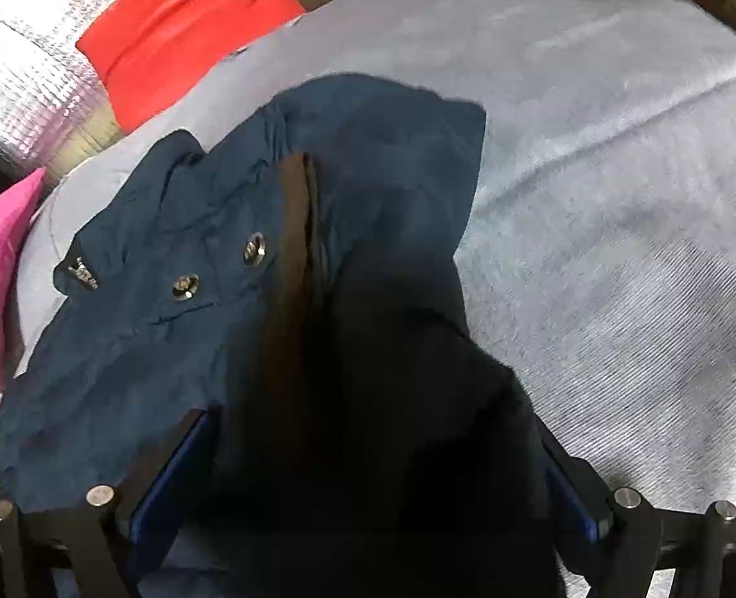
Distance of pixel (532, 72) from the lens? 7.8 in, roughly.
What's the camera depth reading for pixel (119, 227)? 9.8 in from the camera.
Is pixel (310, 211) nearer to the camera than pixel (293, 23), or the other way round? It's pixel (310, 211).
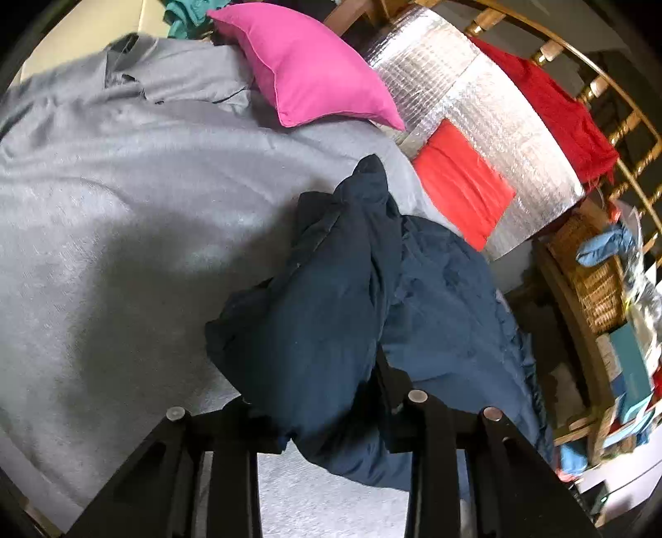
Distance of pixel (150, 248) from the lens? 5.6 in, roughly.
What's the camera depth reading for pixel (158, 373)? 4.5 in from the camera.
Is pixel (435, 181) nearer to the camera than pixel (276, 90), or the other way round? It's pixel (276, 90).
